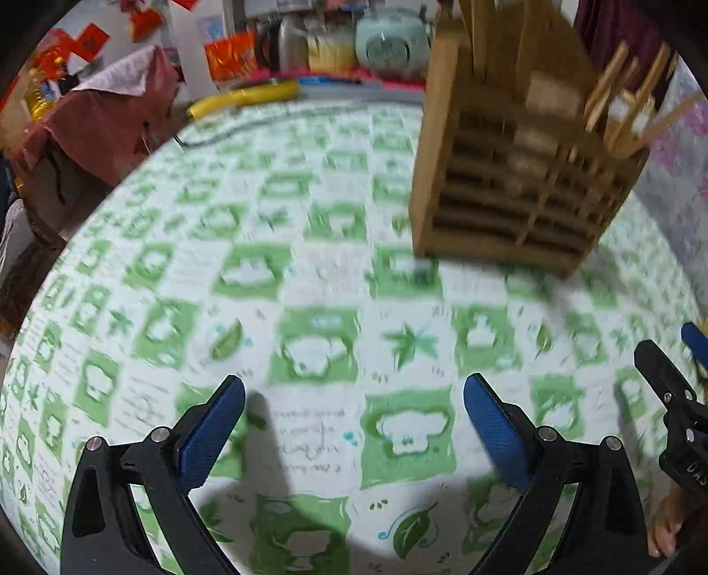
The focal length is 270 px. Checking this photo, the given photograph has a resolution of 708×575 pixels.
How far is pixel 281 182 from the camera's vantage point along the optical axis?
21.9cm

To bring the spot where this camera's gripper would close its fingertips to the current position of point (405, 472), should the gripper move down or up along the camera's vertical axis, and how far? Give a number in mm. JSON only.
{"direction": "down", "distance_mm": 42}

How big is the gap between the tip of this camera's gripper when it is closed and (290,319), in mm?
45

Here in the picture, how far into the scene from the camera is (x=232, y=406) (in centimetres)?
9.6

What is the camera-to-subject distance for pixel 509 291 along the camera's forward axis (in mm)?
165

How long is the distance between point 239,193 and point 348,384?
18.7cm

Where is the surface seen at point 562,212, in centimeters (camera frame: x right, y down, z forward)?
(13.1, -5.7, 12.9)

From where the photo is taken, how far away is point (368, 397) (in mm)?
124

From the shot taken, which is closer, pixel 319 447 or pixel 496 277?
pixel 319 447

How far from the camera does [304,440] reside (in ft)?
0.36

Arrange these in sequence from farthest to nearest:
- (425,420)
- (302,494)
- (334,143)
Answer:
(334,143), (425,420), (302,494)

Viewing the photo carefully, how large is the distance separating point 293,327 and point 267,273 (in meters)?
0.04

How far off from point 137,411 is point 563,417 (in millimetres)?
243

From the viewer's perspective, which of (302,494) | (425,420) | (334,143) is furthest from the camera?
(334,143)

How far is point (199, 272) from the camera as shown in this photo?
16.0cm

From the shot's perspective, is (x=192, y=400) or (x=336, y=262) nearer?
(x=192, y=400)

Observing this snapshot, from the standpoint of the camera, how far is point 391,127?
31.2cm

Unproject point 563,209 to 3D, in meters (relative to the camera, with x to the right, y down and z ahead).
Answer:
(0.131, -0.058, 0.127)

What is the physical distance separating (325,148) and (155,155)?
286 millimetres

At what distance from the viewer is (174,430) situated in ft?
0.22

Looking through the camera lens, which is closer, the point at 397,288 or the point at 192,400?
the point at 192,400

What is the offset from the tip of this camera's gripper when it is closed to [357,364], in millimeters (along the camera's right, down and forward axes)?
(1, -4, 2)

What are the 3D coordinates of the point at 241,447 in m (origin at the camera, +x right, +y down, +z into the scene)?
(-0.052, 0.067, 0.105)

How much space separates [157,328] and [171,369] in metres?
0.03

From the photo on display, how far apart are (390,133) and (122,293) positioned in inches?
13.29

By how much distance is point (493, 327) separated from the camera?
0.488ft

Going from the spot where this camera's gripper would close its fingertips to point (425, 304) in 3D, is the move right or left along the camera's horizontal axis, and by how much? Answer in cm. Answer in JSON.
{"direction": "right", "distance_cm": 4.1}
